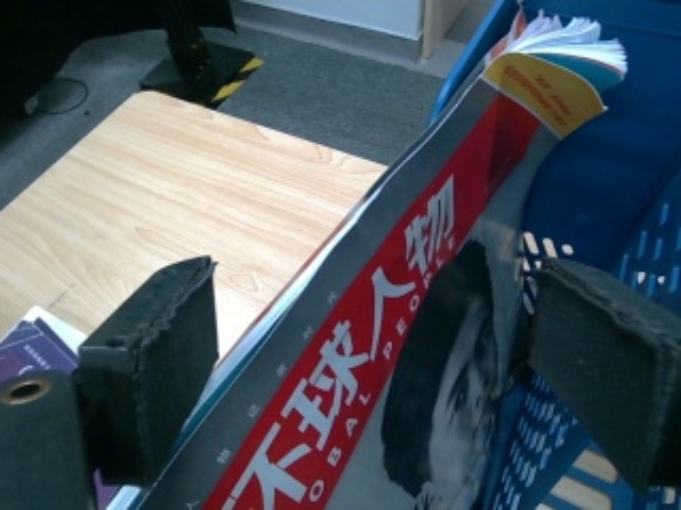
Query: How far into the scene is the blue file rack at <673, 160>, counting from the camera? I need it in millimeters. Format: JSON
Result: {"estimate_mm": 189}
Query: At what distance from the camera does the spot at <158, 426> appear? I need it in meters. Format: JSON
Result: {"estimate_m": 0.068}
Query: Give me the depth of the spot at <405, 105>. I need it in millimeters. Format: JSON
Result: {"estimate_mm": 1437}
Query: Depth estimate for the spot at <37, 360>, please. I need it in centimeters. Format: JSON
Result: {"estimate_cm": 35.6}
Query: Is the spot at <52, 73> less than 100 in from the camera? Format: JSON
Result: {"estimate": true}
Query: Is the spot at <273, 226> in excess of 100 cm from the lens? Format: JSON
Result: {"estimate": false}
